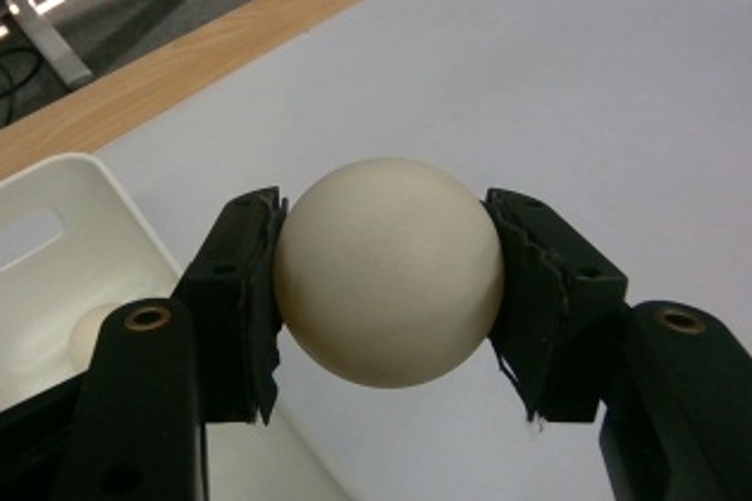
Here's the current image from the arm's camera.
the ball @ column 387, row 254 physical width: 0.040 m
the ball @ column 387, row 254 depth value: 0.082 m
